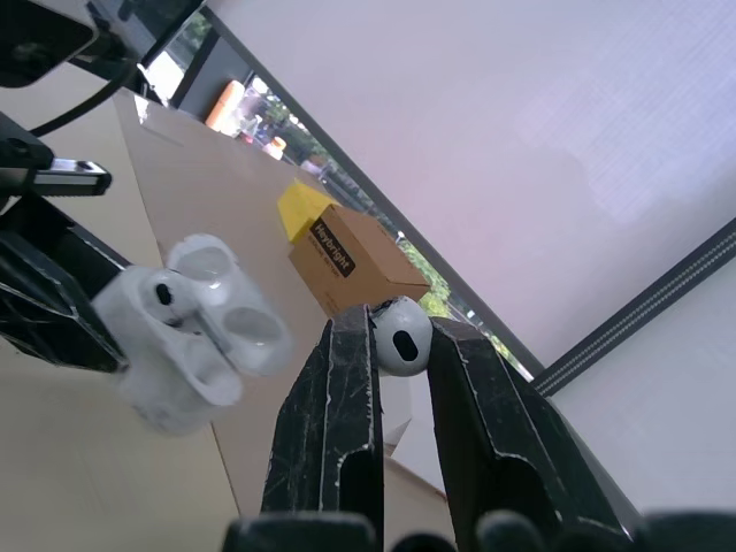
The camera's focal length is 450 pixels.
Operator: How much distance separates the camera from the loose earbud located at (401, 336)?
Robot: Estimated at 3.6 inches.
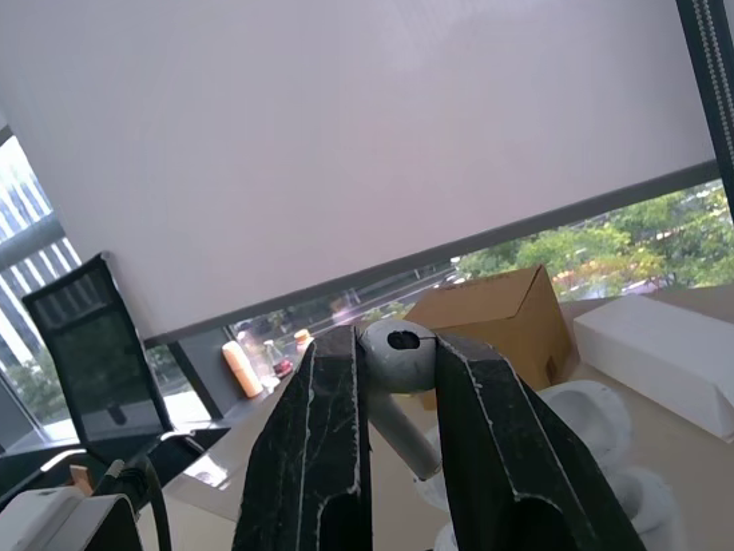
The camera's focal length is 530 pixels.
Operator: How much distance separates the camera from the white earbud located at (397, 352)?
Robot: Estimated at 3.7 inches.
